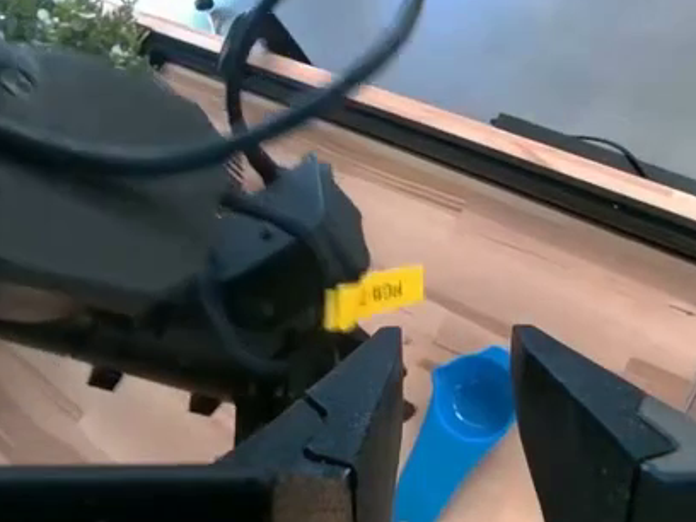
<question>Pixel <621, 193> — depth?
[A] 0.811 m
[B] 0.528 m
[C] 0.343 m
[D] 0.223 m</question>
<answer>C</answer>
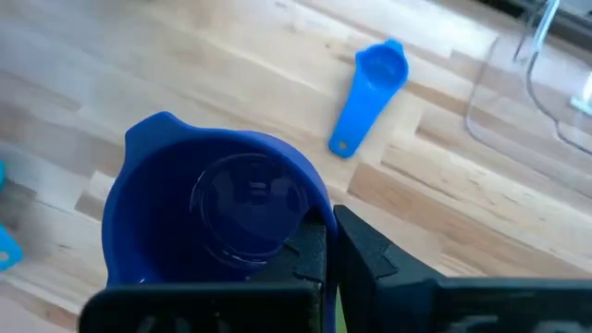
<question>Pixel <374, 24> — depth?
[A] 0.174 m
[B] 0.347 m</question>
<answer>B</answer>
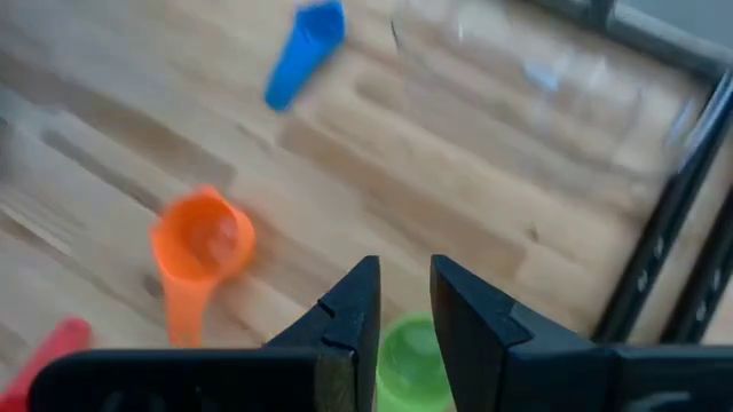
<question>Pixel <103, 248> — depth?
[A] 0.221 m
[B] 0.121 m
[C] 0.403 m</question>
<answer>C</answer>
